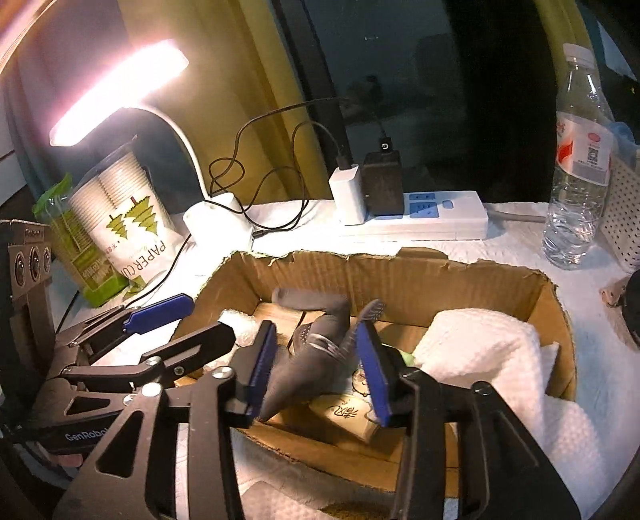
> From the spot at pixel 285,280, how far is the spot at pixel 191,344?
Options: 4.6 inches | 46.4 inches | 21.5 inches | 9.9 inches
4.6 inches
> Tell me how far into the scene the spot at pixel 511,261 sits, measured from the camera.
Options: 4.7 inches | 13.0 inches | 7.8 inches
7.8 inches
> is the spot at pixel 328,452 further away than 10 inches from cam
Options: No | Yes
No
> How far is the spot at pixel 297,296 from where the picture was taken?
Options: 8.6 inches | 4.1 inches
8.6 inches
> What's the distance to the spot at pixel 191,344 from the camera position?
Options: 8.9 inches | 4.3 inches | 2.9 inches | 6.2 inches
4.3 inches
> Looking at this photo, what's the depth of the spot at pixel 500,392?
Options: 3.2 inches | 1.7 inches
3.2 inches
> Tell me how far it is between the spot at pixel 328,452 and the spot at pixel 284,377.
Options: 4.6 inches | 2.4 inches
2.4 inches
> How far is the spot at pixel 500,392 located from the spot at pixel 511,261?
Options: 6.9 inches | 4.8 inches
6.9 inches
